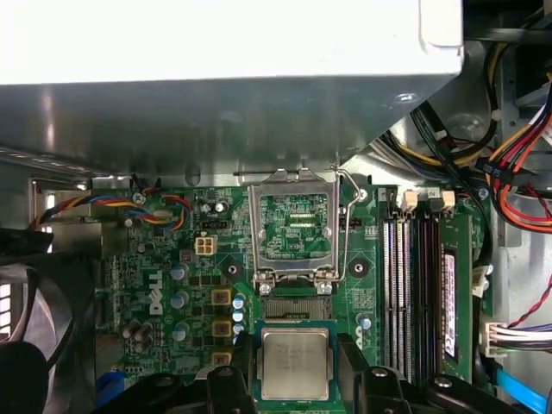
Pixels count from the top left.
closest to cam between the cpu seen at <295, 363> and the large grey box seen at <216, 96>? Answer: the large grey box
How far back from the lens is the socket seen at <295, 309>? [m] Answer: 0.204 m
Depth estimate for point <467, 272>, please. [m] Answer: 0.170 m
For the log: distance between the cpu seen at <295, 363> and the socket seen at <295, 309>? [m] Answer: 0.055 m
